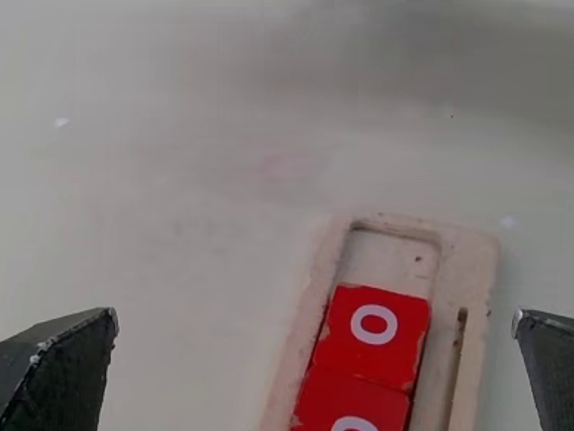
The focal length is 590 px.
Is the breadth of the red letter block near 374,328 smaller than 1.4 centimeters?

No.

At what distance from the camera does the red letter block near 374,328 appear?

17.8 centimeters from the camera.

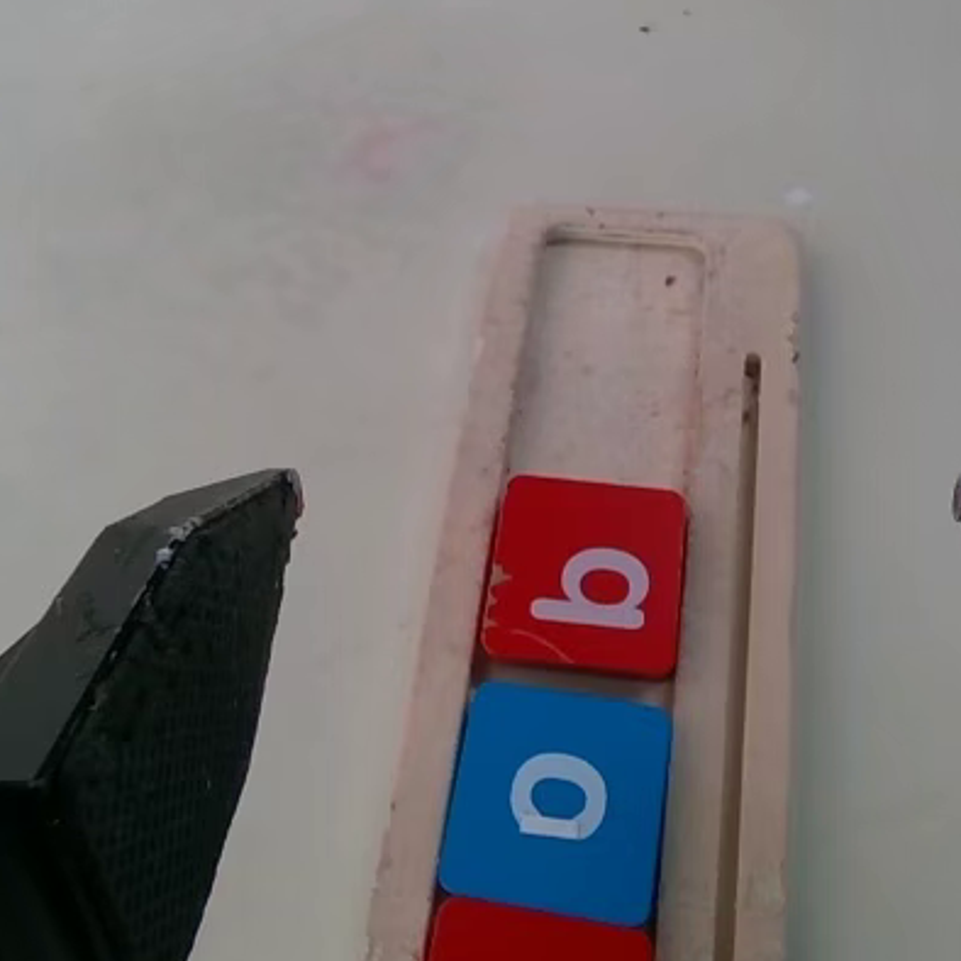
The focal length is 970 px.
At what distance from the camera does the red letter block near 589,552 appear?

15.7 centimeters from the camera.

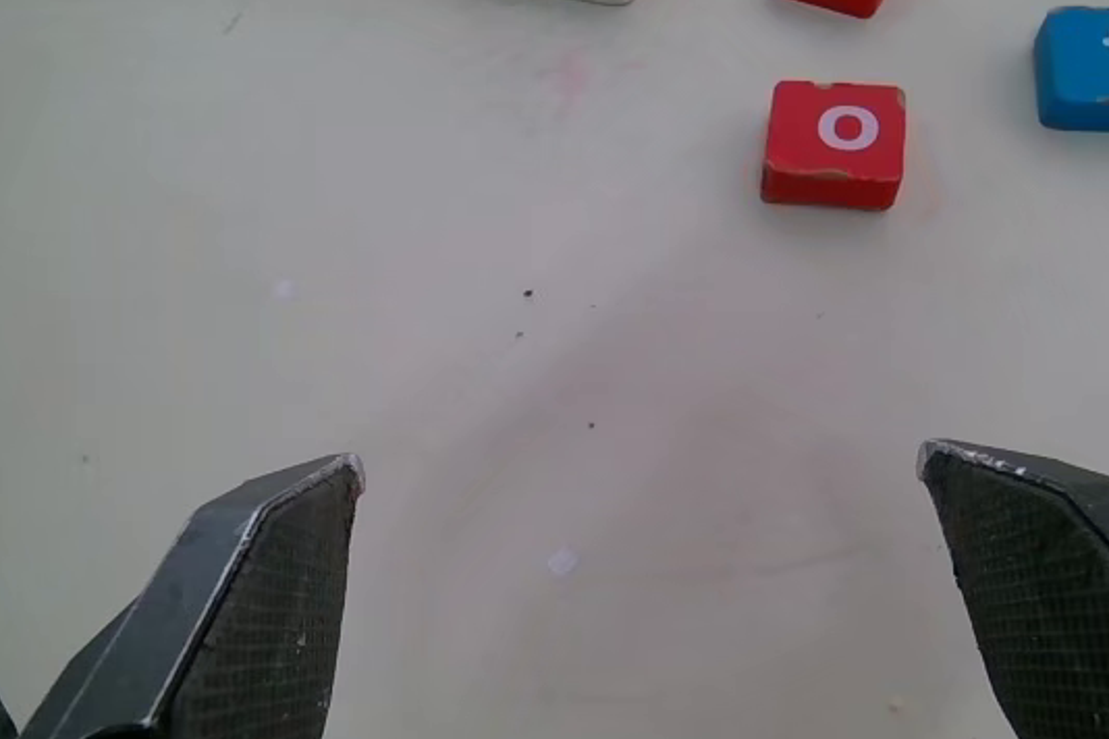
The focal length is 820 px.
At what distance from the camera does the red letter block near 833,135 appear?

18.5 centimeters from the camera.

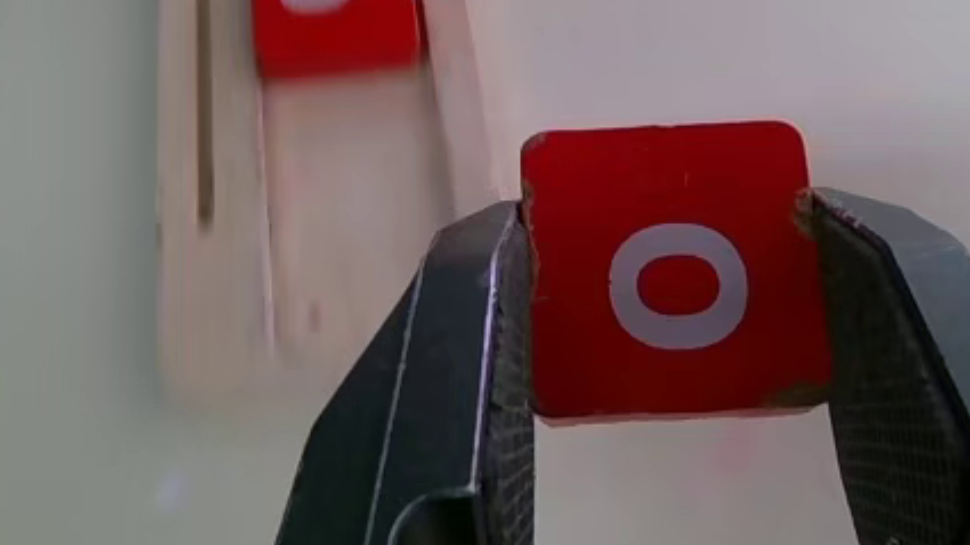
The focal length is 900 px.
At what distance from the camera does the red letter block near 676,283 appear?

9.5 centimeters from the camera.

